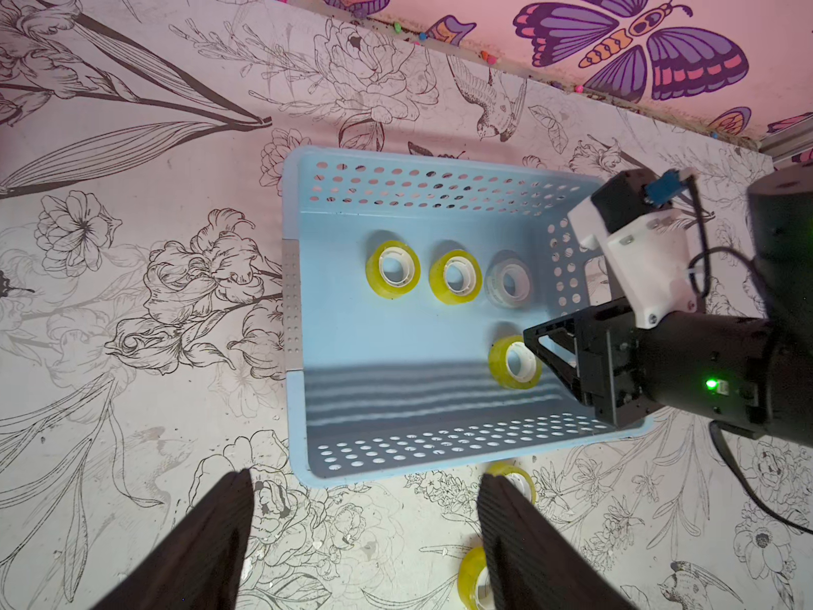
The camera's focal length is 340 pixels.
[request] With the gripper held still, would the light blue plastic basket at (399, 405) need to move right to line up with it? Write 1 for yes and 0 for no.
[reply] 0
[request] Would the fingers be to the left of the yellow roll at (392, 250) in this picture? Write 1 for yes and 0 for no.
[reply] 1
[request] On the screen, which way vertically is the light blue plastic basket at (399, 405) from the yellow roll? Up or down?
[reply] down
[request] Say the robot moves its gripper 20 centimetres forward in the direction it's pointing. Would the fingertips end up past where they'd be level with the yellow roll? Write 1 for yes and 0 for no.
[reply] 0
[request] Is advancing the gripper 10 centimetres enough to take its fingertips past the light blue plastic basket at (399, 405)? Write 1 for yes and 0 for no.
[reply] 0
